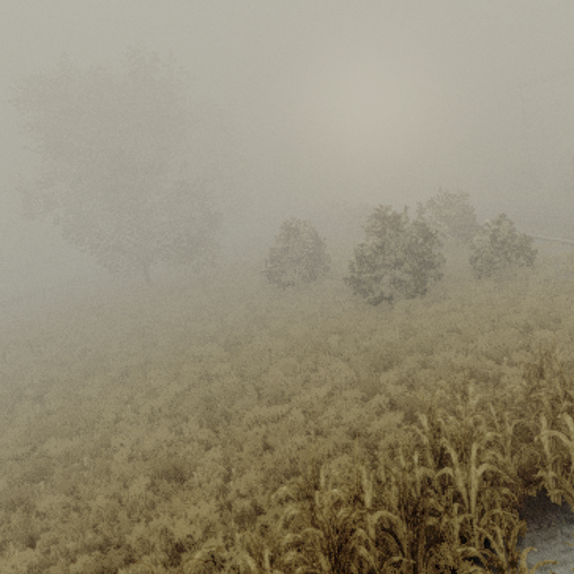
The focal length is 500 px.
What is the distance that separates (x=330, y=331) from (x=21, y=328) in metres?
25.7

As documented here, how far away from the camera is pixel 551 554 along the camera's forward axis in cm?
649

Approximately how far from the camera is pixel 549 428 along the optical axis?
7.00 metres

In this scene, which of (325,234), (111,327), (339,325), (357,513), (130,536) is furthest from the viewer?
(325,234)

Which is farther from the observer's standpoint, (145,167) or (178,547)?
(145,167)

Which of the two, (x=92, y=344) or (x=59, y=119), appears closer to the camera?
(x=92, y=344)

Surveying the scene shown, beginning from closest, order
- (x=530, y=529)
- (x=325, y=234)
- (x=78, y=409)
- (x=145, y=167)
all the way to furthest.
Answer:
(x=530, y=529), (x=78, y=409), (x=145, y=167), (x=325, y=234)

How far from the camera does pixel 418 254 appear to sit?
1874 centimetres

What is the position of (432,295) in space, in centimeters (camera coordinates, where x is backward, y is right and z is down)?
(-1866, 553, 29)

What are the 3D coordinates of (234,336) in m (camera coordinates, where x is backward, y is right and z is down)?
(-19.23, -1.90, 1.80)

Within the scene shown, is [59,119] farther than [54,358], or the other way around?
[59,119]

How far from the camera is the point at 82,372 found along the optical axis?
19.4 m

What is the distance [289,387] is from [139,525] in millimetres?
5089

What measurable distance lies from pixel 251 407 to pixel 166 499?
3.22 meters

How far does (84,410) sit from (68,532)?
6.56m

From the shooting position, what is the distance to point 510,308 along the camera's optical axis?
15.2 metres

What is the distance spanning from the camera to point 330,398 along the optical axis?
1228 centimetres

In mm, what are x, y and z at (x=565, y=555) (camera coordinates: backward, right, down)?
(-6420, 3572, 3417)

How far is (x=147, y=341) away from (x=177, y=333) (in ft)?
4.44

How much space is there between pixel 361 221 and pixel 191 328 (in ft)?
83.9
